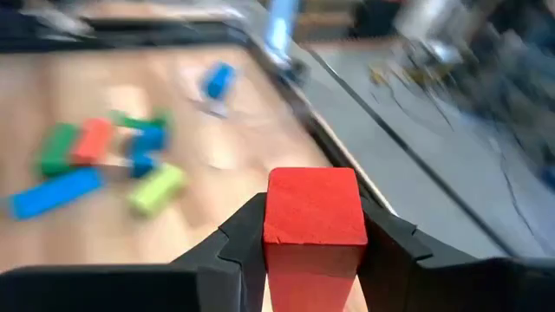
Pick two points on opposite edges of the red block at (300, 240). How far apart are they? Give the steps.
Physical size ≈ 2.9 cm
Edge pixels: (264, 240), (367, 240)
Apparent size = 367 − 264 = 103 px
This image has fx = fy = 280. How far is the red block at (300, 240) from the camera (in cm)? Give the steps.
Depth = focal length × physical size ÷ apparent size = 280 × 2.9 ÷ 103 = 7.9 cm
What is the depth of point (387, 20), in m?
2.778
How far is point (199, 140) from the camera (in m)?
0.399
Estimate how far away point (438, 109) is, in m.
2.319
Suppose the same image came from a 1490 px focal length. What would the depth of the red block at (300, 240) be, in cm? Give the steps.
Depth = focal length × physical size ÷ apparent size = 1490 × 2.9 ÷ 103 = 42.0 cm
